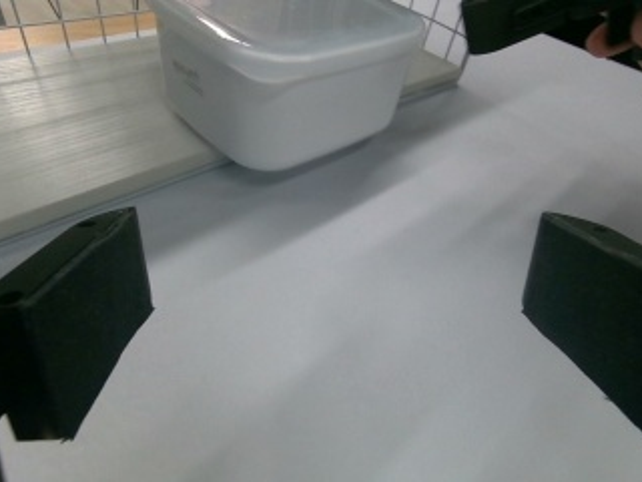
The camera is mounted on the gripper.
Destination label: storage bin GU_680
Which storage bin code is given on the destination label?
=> GU_680
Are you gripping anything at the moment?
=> No, your jaws are open with nothing between them.
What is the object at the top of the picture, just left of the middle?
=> It is a white rectangular container with rounded corners and a translucent lid.
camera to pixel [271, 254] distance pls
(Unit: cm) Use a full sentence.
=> The estimated depth of pixel [271, 254] from the camera is 20.6 cm.
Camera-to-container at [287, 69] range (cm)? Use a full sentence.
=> From the viewpoint of this photo, the container at [287, 69] is 18.4 cm away.
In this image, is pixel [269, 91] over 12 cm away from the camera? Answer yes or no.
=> Yes.
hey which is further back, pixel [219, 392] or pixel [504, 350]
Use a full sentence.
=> Between pixel [219, 392] and pixel [504, 350], the greater distance from the camera belongs to pixel [504, 350].
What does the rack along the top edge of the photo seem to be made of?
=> It seems to be made of thin metal wire.
